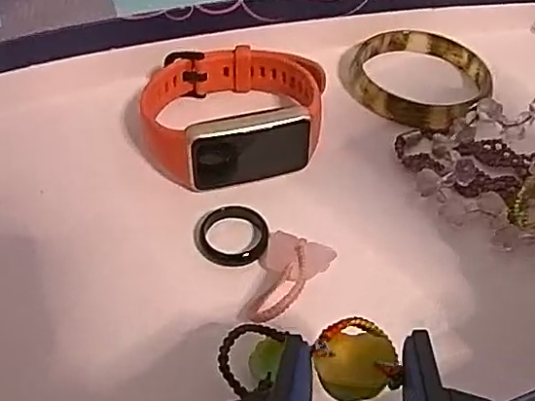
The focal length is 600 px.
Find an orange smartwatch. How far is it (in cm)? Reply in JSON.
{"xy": [274, 140], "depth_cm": 19.7}
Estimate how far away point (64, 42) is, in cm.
21.4
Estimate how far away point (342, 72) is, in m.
0.254
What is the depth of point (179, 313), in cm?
16.8
